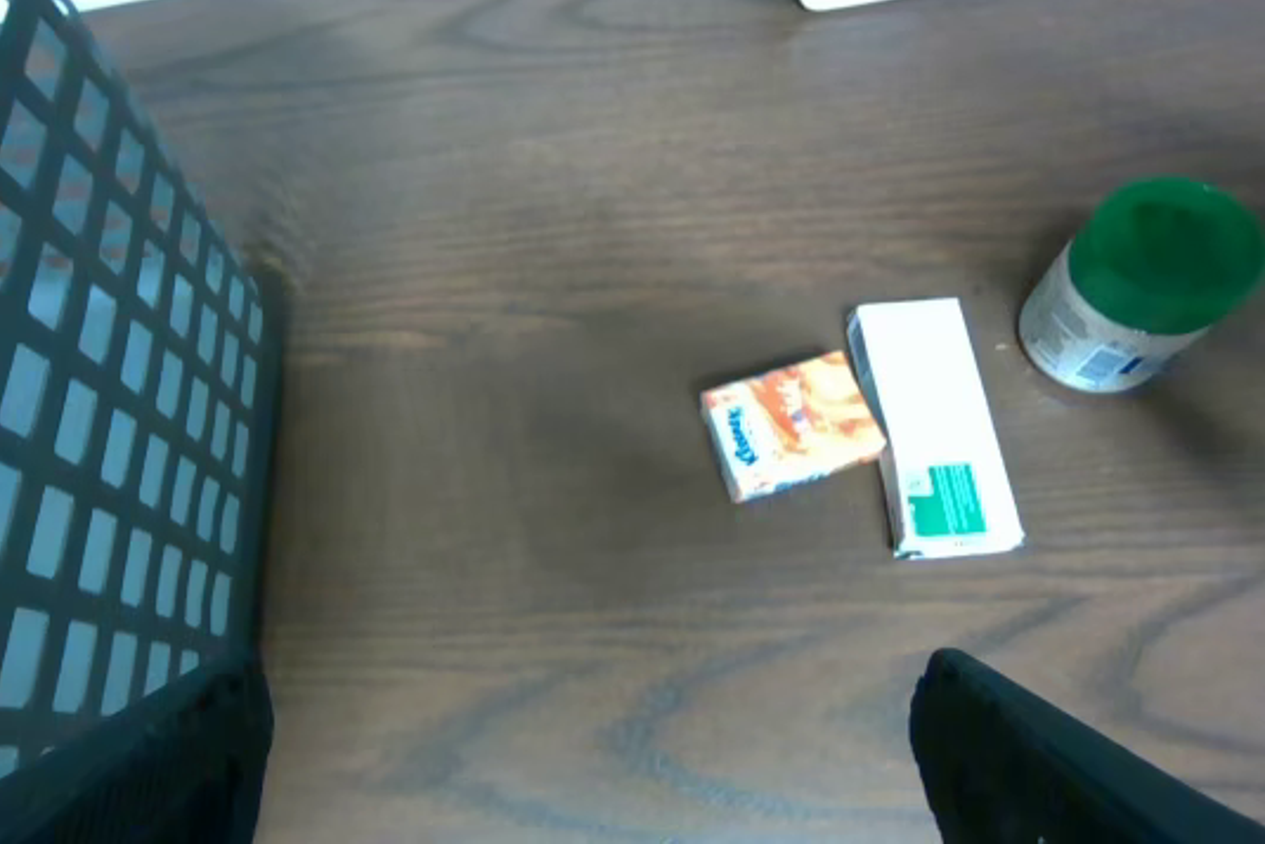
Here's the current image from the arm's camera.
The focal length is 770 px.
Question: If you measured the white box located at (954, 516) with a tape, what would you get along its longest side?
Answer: 12.4 centimeters

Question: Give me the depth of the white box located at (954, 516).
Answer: 34.1 centimeters

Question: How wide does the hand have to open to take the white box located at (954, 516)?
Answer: 4.8 centimeters

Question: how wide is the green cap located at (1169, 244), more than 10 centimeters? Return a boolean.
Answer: False

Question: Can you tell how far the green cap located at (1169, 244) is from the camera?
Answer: 31.4 centimeters

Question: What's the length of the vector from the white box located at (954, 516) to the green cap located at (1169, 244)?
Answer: 14.2 centimeters

